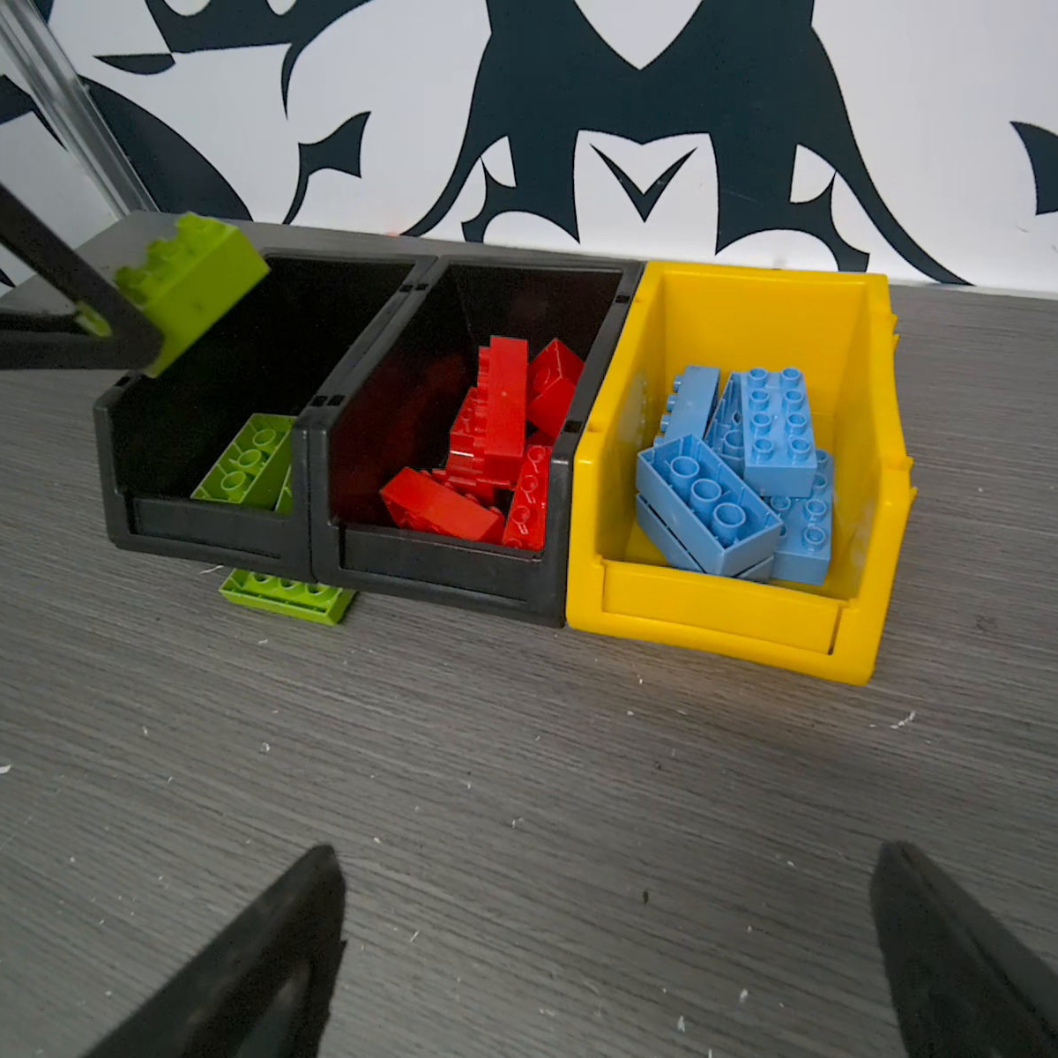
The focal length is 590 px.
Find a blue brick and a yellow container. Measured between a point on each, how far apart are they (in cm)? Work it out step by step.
Blue brick: pixel (706, 504), depth ≈ 25.0 cm
Yellow container: pixel (724, 317), depth ≈ 31.1 cm
Offset across the image ≈ 9.6 cm
Depth offset = 31.1 - 25.0 = 6.1 cm
Total distance = sqrt(offset across the image^2 + depth offset^2) = sqrt(9.6^2 + 6.1^2) = 11.4 cm
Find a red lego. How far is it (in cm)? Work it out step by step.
Position in the image: (554, 376)
Opposite edges: (536, 427), (564, 345)
Size in the image = sqrt((564 - 536)^2 + (427 - 345)^2) = 87 px
True size ≈ 4.3 cm
Distance from the camera = focal length * true size / size in the image = 590 * 4.3 / 87 = 29.2 cm
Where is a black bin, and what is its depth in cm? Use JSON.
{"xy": [383, 416], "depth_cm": 28.7}
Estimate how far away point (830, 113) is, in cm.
39.2
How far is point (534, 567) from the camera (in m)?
0.242
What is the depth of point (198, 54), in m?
0.531
